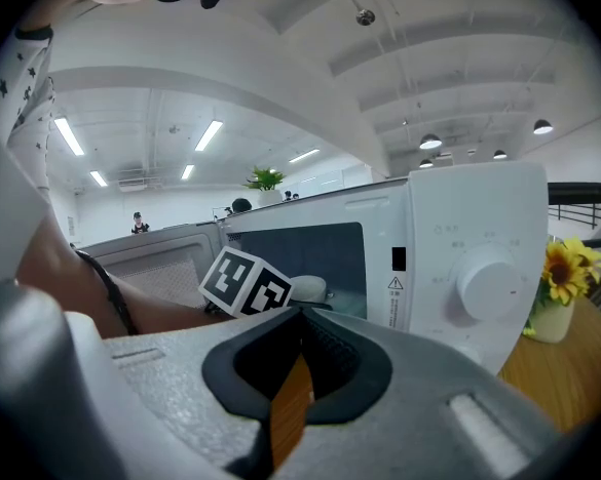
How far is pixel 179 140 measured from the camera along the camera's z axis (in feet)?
9.516

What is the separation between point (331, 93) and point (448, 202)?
3276 mm

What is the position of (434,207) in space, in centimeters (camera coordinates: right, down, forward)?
(8.2, -1.9, 7.6)

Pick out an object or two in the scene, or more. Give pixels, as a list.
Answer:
- control panel [490,287]

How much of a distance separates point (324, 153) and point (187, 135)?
13.262ft

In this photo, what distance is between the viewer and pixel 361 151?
302.8 centimetres

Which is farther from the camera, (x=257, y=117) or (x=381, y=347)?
(x=257, y=117)

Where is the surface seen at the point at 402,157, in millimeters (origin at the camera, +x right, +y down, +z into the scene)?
(3665, -2965, 4528)

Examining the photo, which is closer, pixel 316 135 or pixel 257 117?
pixel 316 135

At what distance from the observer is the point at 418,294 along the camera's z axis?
0.304ft

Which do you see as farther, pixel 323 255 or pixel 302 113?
pixel 302 113

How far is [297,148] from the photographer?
4506 mm

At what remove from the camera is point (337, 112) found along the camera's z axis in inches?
87.50

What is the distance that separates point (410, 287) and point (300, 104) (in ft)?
7.352

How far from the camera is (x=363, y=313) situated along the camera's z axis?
0.250 meters

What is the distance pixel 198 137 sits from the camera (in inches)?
121.84

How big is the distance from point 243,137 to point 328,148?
8.396 feet

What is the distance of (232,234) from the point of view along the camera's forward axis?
32.7 cm
